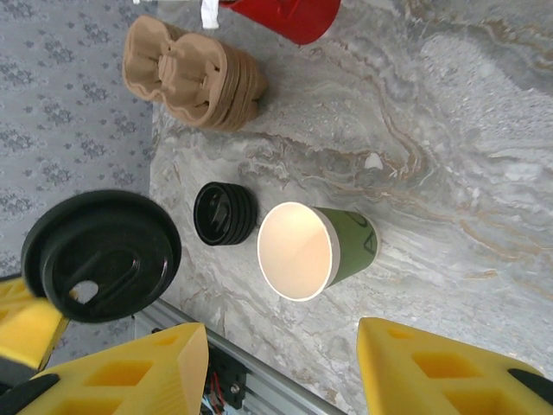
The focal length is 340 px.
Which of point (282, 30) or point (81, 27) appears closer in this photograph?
point (282, 30)

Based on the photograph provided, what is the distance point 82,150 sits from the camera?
2.246 ft

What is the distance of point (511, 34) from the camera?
0.900 feet

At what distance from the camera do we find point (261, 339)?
48.9 cm

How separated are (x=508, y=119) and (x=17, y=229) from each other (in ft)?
2.514

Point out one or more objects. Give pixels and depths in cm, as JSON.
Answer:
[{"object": "lid", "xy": [104, 255], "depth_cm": 19.3}]

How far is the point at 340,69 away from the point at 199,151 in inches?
11.80

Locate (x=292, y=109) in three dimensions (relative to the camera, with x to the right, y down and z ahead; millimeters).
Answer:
(19, -129, 442)

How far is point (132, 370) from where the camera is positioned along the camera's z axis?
7.2cm

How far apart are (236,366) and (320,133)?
367mm

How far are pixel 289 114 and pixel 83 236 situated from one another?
1.050 feet

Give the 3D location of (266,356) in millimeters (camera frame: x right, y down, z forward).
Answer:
(-16, 213, 482)

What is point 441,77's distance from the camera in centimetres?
31.2

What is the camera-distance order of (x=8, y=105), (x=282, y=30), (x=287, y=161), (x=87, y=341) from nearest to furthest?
(x=282, y=30) → (x=287, y=161) → (x=8, y=105) → (x=87, y=341)

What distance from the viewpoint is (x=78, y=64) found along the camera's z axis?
66.1 cm

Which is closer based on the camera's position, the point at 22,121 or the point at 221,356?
the point at 221,356

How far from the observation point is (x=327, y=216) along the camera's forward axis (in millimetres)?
293

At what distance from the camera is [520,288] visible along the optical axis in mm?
273
